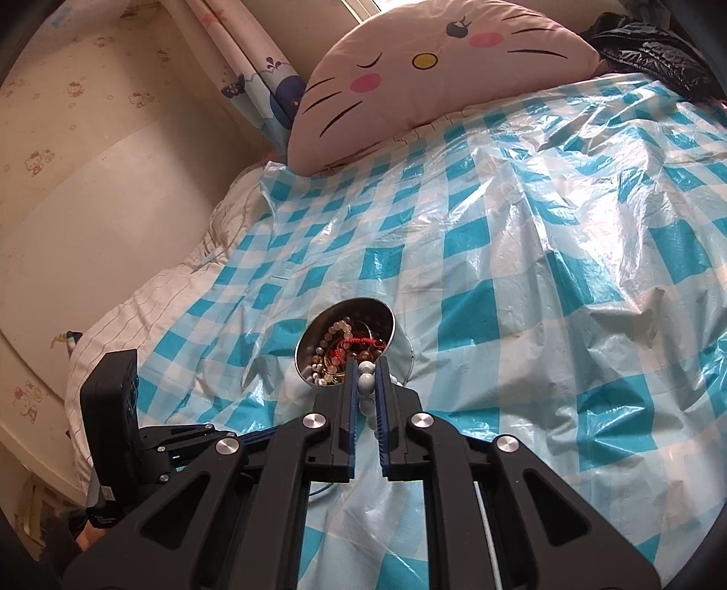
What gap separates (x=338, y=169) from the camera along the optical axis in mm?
854

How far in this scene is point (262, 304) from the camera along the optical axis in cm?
45.1

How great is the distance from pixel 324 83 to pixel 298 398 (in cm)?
90.5

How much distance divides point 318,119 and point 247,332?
0.711m

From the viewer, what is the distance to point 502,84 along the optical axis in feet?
1.674

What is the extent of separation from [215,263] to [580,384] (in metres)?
0.789

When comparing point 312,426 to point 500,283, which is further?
point 500,283

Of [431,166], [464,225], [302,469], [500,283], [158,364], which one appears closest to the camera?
[302,469]

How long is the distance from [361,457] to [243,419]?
0.157m

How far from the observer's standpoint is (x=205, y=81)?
33.91 inches

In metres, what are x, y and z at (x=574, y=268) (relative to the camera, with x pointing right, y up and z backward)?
(0.162, 0.021, -0.167)

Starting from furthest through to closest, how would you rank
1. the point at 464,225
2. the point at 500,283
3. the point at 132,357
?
the point at 464,225 → the point at 500,283 → the point at 132,357

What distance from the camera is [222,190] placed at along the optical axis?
1.009 metres

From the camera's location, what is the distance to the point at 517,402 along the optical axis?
0.158m

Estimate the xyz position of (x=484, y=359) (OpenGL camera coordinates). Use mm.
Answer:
(93, -48, -193)

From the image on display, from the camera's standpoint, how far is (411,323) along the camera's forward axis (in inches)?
10.52

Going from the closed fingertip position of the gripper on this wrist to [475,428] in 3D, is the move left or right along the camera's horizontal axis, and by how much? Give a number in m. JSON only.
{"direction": "right", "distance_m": 0.077}

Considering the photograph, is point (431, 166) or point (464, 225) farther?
point (431, 166)

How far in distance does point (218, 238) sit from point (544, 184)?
88.7 centimetres

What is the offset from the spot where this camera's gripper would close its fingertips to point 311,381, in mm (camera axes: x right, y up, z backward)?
(-44, -37, -98)

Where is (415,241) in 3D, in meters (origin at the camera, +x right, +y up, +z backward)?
(0.068, 0.069, -0.347)

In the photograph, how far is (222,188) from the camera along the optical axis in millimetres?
1009

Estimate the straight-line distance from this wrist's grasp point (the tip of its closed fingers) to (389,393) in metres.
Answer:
0.033

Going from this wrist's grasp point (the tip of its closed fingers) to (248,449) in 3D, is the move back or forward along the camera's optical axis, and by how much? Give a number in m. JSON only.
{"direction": "back", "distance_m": 0.058}

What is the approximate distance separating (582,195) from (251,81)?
3.420 ft

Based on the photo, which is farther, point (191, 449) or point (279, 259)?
point (279, 259)

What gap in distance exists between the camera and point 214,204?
97.2cm
